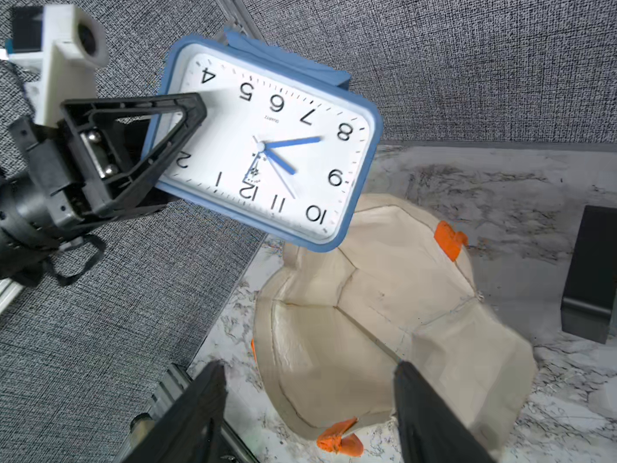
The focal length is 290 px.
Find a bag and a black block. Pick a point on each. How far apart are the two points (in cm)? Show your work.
Bag: pixel (378, 314), depth: about 50.8 cm
Black block: pixel (594, 269), depth: about 35.0 cm
Difference in the image plane: about 24.6 cm
Depth difference = 50.8 - 35.0 = 15.8 cm
Straight-line distance = sqrt(difference in the image plane^2 + depth difference^2) = sqrt(24.6^2 + 15.8^2) = 29.2 cm
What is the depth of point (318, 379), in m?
0.43
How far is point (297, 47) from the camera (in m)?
0.73
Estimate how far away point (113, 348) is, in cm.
66.6
